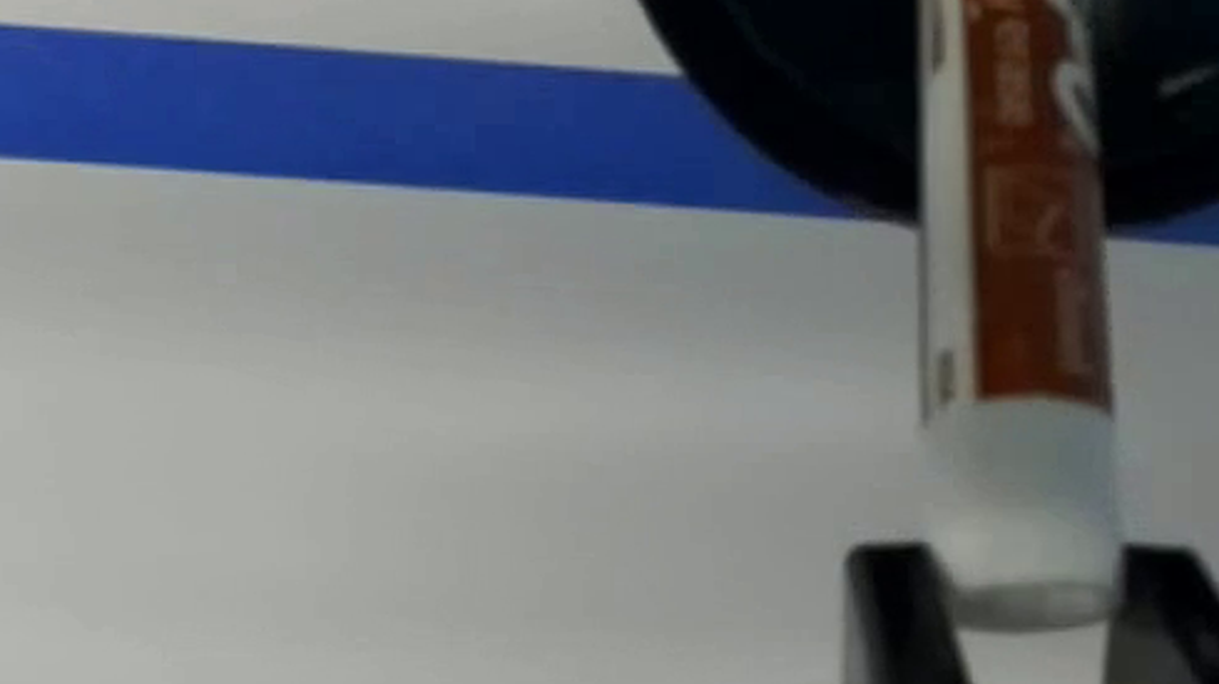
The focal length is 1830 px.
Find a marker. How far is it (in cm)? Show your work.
Pixel: (1011, 180)
Opposite edges: (925, 102), (1093, 93)
Span in the image = sqrt((1093 - 925)^2 + (102 - 93)^2) = 168 px
Actual span ≈ 1.7 cm
Distance = focal length * actual span / span in the image = 1830 * 1.7 / 168 = 18.5 cm
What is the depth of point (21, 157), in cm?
30.9
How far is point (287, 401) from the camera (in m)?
0.336
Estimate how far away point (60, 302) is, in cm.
32.4
